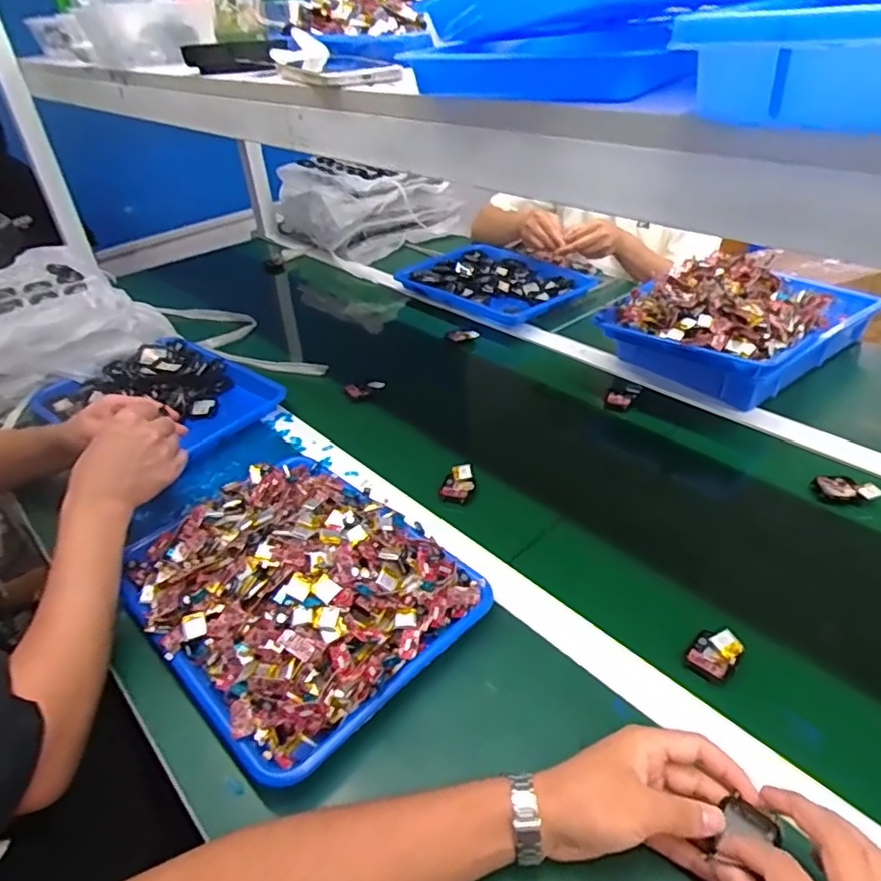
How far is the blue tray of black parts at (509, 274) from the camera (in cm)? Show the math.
Endpoints: (395, 276), (597, 285)
Real size ~ 37.7 cm
Apparent size = sqrt((597 - 395)**2 + (285 - 276)**2) = 202 px
Focal length ~ 610 px
Distance = focal length * real size / apparent size = 610 * 37.7 / 202 = 113.8 cm
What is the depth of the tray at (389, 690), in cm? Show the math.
Endpoints: (247, 778), (474, 570)
Real size ~ 29.7 cm
Apparent size = sqrt((474 - 247)**2 + (778 - 570)**2) = 308 px
Distance = focal length * real size / apparent size = 610 * 29.7 / 308 = 58.8 cm
